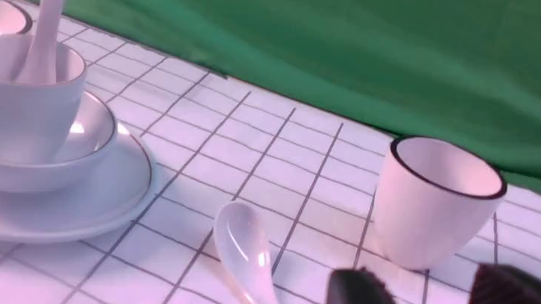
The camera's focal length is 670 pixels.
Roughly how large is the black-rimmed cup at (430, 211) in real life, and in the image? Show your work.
Actual span ≈ 9.5 cm
Opposite edges: (408, 268), (457, 146)
Apparent span = √((457 − 408)² + (268 − 146)²) = 131 px
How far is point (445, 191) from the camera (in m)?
0.427
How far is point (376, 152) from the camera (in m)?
0.633
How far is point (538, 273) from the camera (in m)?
0.518
